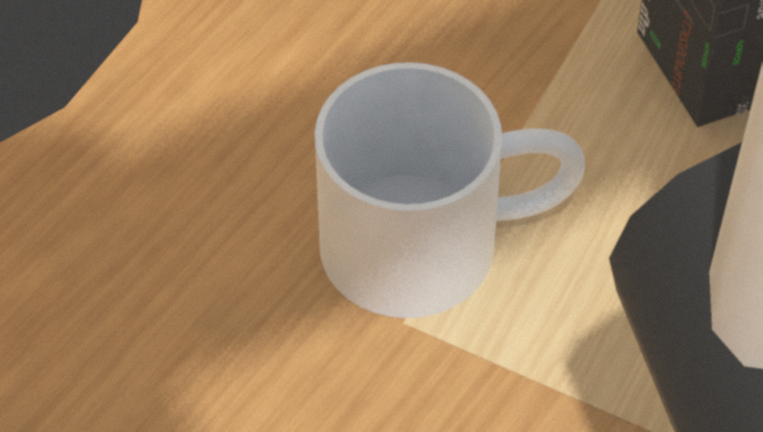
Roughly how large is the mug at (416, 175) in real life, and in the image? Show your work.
Actual size ≈ 9.7 cm
Endpoints: (333, 93), (493, 252)
Size in the image = √((493 − 333)² + (252 − 93)²) = 226 px
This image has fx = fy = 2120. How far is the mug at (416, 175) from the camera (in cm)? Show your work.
Depth = focal length × actual size / size in the image = 2120 × 9.7 / 226 = 91.0 cm
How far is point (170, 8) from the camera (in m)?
0.981
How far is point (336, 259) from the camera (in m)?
0.871
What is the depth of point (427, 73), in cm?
86.1
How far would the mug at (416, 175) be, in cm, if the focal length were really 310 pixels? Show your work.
Depth = focal length × actual size / size in the image = 310 × 9.7 / 226 = 13.3 cm
